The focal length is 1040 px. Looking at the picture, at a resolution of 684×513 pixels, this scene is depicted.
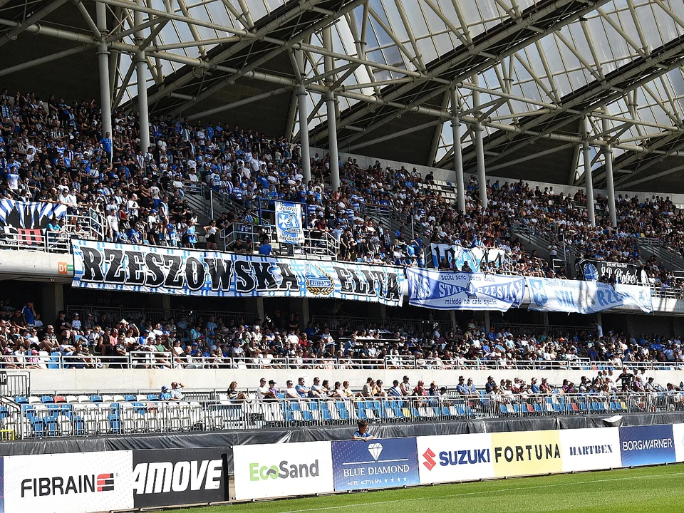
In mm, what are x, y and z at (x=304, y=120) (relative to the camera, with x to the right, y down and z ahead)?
(-1513, -5520, 42241)

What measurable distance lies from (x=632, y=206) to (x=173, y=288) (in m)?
36.4

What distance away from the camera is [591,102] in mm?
50763

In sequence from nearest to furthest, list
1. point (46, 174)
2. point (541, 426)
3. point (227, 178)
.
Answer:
point (541, 426) → point (46, 174) → point (227, 178)

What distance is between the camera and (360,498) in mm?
19987

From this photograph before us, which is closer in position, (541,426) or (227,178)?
(541,426)

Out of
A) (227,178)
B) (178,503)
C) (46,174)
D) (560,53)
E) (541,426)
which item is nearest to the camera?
(178,503)

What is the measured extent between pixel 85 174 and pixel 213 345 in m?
6.65

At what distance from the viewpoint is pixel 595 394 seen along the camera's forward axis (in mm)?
34458

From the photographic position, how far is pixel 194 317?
34845mm

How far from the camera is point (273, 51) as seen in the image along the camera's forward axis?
39485 millimetres

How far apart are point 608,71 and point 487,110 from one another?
6.13m

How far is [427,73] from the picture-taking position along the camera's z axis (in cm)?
4440

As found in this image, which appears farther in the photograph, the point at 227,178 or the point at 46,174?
the point at 227,178

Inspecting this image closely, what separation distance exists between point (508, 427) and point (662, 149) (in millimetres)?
38267

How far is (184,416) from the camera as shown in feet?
80.5

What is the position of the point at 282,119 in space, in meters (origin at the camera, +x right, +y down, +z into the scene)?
(-2.75, -6.35, 48.30)

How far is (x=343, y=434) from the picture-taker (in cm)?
2367

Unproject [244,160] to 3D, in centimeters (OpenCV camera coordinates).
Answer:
(-384, -375, 4088)

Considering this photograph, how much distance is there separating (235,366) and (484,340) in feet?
45.0

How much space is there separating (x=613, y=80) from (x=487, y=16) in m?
9.08

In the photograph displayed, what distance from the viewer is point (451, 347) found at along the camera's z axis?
130 ft
